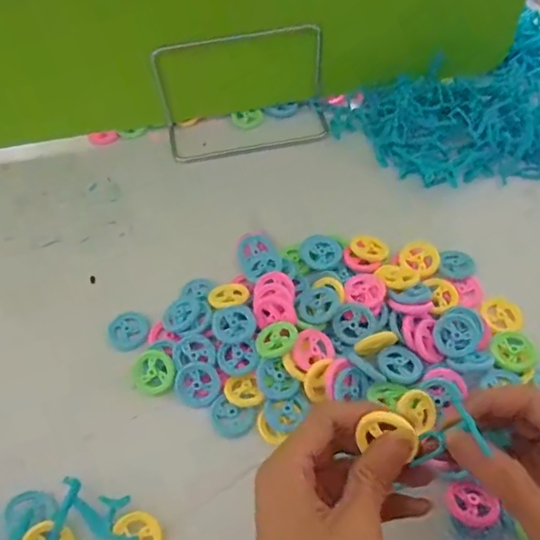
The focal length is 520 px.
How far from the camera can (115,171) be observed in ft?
1.57

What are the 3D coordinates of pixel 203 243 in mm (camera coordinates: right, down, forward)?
(-57, -23, 449)

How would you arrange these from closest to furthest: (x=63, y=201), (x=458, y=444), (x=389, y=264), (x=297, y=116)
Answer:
(x=458, y=444) < (x=389, y=264) < (x=63, y=201) < (x=297, y=116)

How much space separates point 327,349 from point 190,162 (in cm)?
23.7

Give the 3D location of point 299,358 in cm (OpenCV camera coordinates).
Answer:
(1.9, 5.8, 34.7)

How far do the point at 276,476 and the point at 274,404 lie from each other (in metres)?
0.10

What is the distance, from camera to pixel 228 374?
0.35 m

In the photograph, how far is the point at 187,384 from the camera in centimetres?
34.8

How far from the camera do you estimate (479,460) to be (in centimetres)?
24.0

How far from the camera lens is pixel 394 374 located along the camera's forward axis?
0.35 meters

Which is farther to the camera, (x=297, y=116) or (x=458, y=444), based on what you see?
(x=297, y=116)

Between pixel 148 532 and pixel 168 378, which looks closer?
pixel 148 532

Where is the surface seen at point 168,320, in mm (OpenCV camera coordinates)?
(-73, 36, 378)

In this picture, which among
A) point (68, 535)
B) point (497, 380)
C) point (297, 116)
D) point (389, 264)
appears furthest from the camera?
point (297, 116)

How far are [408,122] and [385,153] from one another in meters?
0.03

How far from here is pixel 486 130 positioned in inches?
18.09

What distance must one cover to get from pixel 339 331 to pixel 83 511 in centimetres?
19.5

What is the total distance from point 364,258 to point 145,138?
9.63 inches

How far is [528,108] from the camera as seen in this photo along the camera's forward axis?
473 millimetres

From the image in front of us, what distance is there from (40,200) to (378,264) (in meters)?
0.29

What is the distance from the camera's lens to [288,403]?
1.117 feet

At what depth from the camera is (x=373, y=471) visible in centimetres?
24.4

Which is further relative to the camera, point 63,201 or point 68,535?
point 63,201
